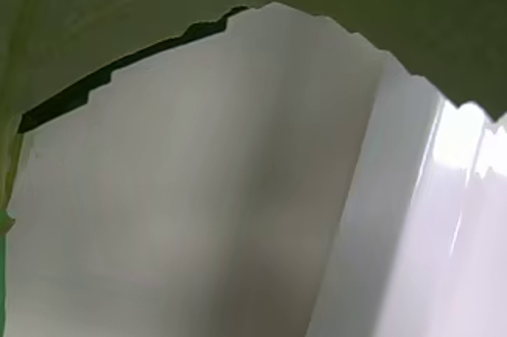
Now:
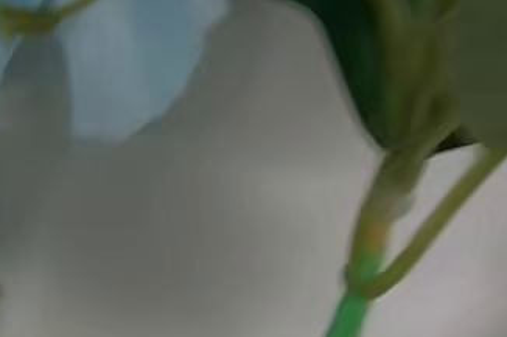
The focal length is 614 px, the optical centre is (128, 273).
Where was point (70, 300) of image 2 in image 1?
out of view
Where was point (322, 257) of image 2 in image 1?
[43, 218]
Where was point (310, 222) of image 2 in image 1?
[28, 193]
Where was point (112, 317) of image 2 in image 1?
out of view
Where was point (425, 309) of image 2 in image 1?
[133, 246]
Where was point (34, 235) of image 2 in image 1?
out of view
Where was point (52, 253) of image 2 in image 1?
out of view
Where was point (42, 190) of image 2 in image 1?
out of view
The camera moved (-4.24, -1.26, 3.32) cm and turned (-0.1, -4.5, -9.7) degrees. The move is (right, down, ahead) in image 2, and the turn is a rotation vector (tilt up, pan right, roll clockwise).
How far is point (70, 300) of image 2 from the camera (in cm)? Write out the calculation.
Match in image 1: out of view, so can't triangulate
Estimated depth ≈ 11.2 cm
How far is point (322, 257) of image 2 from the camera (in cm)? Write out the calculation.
Match in image 1: (43, 218)
Lens distortion: small
Corrected for the turn = (43, 218) rotated by (0.1, 4.5, 9.7) degrees = (102, 208)
Parallax in x = 102 − 322 = -220 px
Pixels from centre = 102 − 128 = -26 px
Depth = (focal length × move right − pixels from centre × move ahead) ÷ parallax = (614 × (-4.24) − (-26) × 3.32) ÷ (-220) = (-2603.36 − (-86.32)) ÷ (-220) = -2517.04 ÷ (-220) = 11.4 cm
